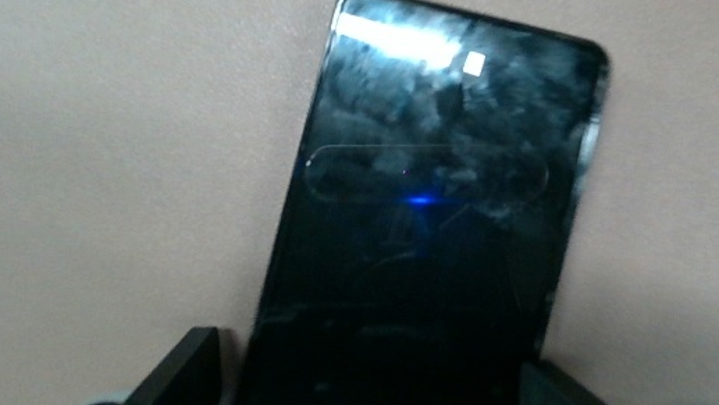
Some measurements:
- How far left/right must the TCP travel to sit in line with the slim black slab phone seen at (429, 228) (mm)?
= right by 13
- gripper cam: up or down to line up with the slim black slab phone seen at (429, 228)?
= up
